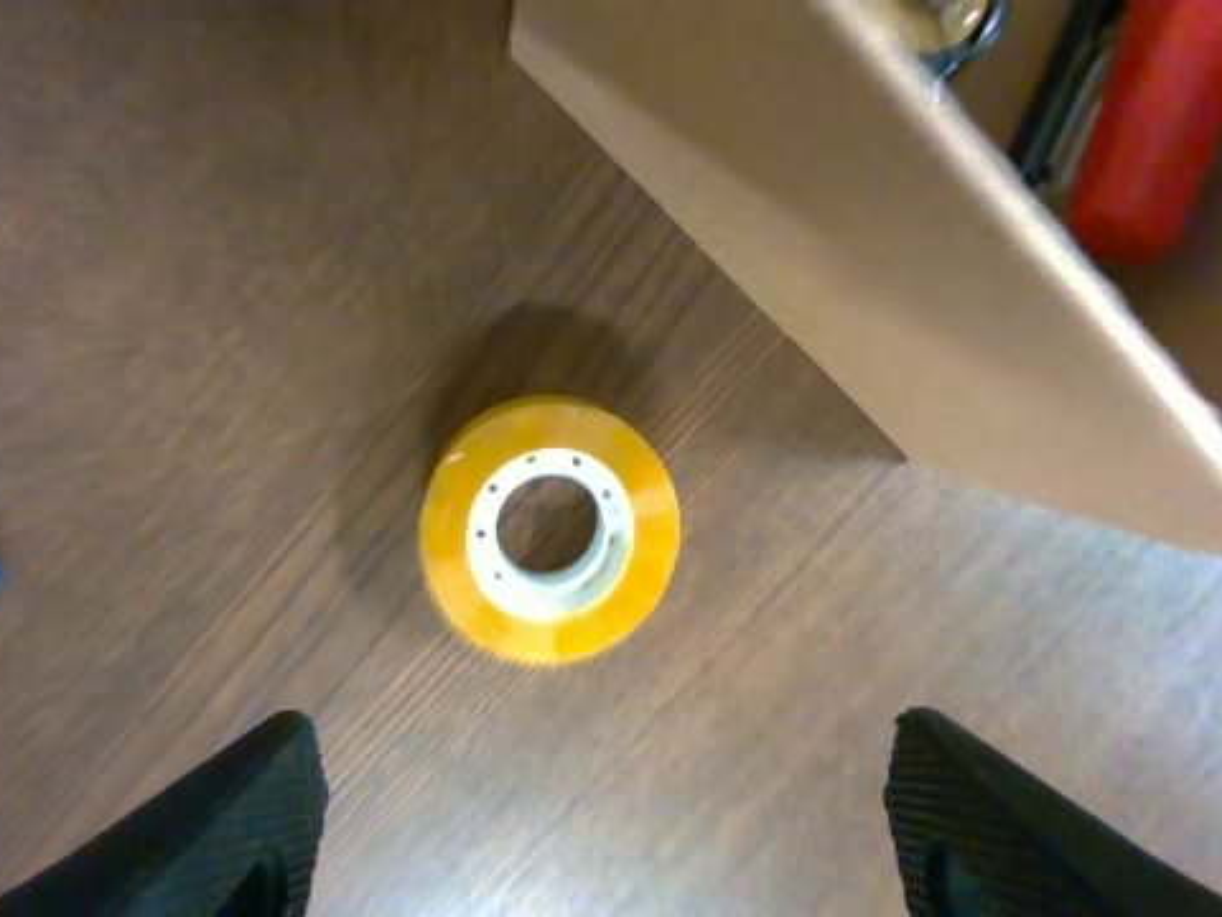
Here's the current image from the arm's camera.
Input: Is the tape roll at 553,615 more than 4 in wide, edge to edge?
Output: nope
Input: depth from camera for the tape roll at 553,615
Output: 6.9 in
